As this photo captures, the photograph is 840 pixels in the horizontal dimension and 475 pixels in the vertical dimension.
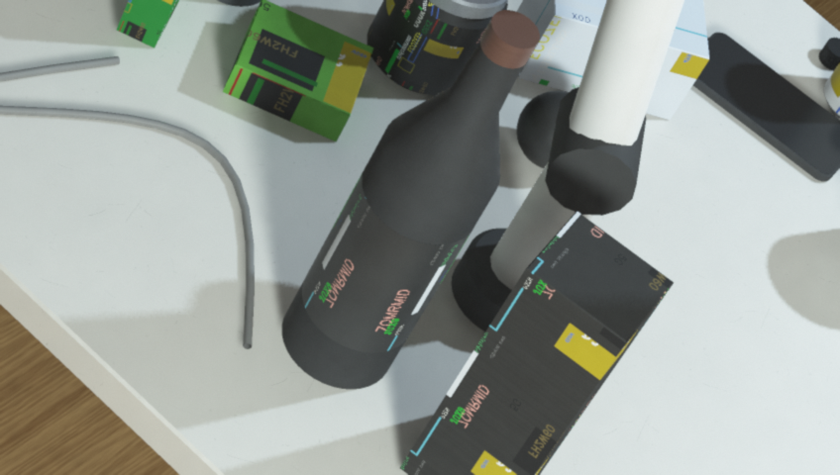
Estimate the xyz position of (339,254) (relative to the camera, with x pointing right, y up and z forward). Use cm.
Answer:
(-5.0, -1.1, 168.0)

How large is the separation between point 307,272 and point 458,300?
0.104 m

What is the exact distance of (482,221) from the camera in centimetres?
189.1

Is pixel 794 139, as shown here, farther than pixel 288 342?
Yes

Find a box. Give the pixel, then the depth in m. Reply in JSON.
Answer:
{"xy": [298, 70], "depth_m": 1.875}

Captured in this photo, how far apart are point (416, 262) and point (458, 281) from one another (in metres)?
0.172

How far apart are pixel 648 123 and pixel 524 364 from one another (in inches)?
17.57

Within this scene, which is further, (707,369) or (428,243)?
(707,369)

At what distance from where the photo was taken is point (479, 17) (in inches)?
74.59

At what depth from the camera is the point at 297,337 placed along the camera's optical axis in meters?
1.736

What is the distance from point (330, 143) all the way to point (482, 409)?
30.1cm

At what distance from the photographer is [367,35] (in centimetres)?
195.9

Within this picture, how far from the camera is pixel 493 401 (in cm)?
164.7

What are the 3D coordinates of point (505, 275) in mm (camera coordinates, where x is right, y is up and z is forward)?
(57, -25, 1805)

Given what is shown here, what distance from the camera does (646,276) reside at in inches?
63.37

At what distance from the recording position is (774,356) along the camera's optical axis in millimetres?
1912

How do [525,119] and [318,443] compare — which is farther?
[525,119]

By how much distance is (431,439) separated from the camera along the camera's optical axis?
5.553 ft
